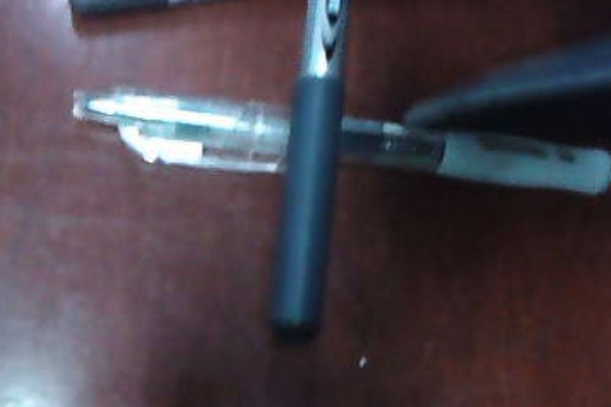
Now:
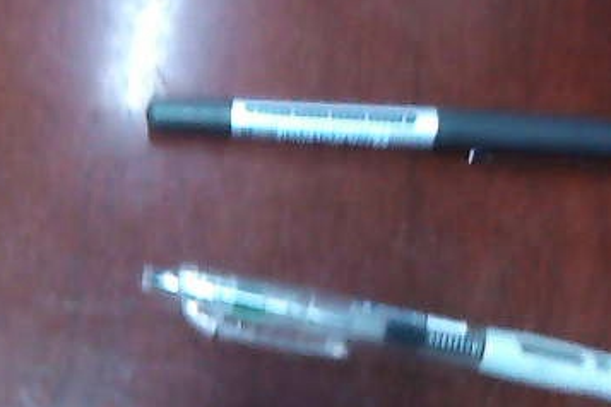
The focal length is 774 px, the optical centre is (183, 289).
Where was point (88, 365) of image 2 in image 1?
[12, 221]
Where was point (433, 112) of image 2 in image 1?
out of view
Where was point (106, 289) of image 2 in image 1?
[30, 138]
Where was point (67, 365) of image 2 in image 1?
out of view
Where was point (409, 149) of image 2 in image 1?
out of view
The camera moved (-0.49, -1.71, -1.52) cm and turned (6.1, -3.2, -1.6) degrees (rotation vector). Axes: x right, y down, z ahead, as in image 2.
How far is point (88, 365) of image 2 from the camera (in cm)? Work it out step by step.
Match in image 1: (12, 221)
Lens distortion: small
Corrected for the turn = (12, 221) rotated by (-6.1, 3.2, 1.6) degrees = (58, 300)
Parallax in y = 300 - 365 = -65 px
Pixels from centre = 300 - 289 = 11 px
Depth = (focal length * move down - pixels from centre * move ahead) / parallax = (774 * (-1.71) - 11 * (-1.52)) / (-65) = (-1323.54 - (-16.72)) / (-65) = -1306.82 / (-65) = 20.1 cm
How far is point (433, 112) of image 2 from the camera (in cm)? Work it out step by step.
Match in image 1: out of view, so can't triangulate
Estimated depth: about 21.1 cm
